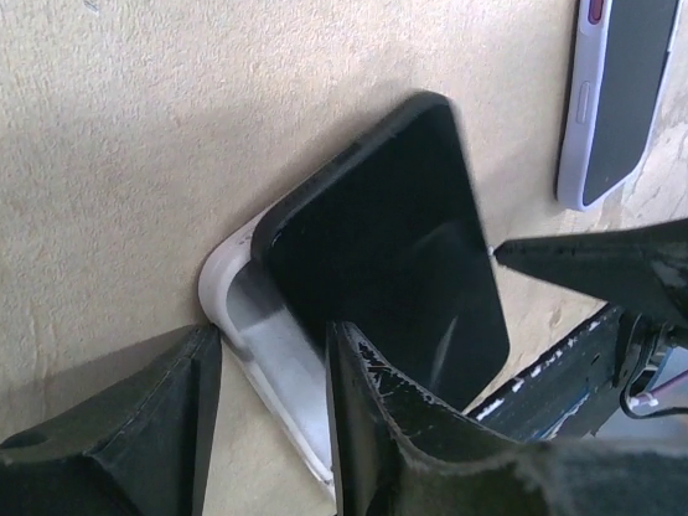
<question>How far forward, along the gripper's axis, is the black phone located at (370,248) from the tips of the jaws (cm)? Number only.</question>
<answer>2.1</answer>
<question>Is the black phone located at (370,248) left or right of the robot hand?</question>
<answer>right</answer>
